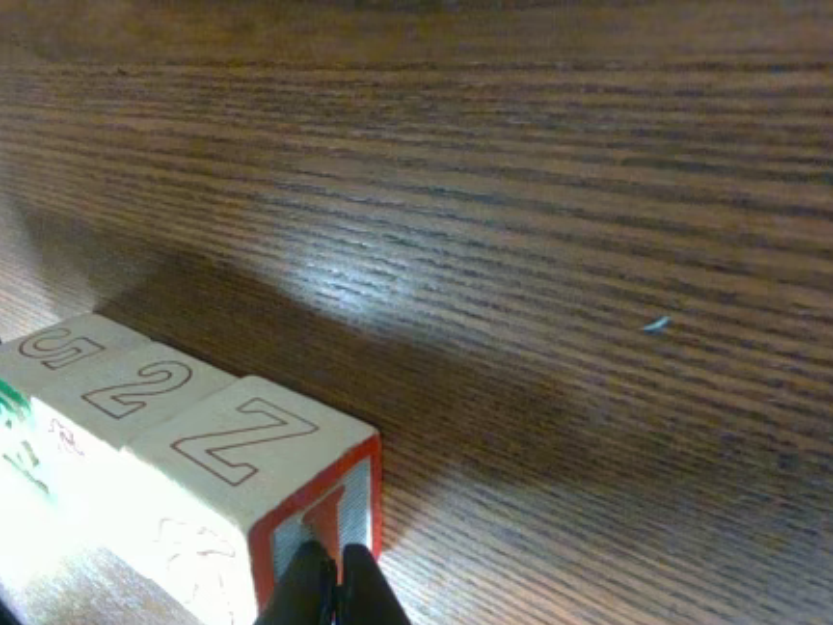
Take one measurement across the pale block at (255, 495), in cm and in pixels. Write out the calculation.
True size ≈ 4.5 cm
Opposite edges: (144, 564), (371, 426)
Size in the image = √((371 − 144)² + (564 − 426)²) = 266 px
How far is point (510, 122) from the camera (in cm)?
7.0
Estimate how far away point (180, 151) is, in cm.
11.0
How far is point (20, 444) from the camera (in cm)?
13.0
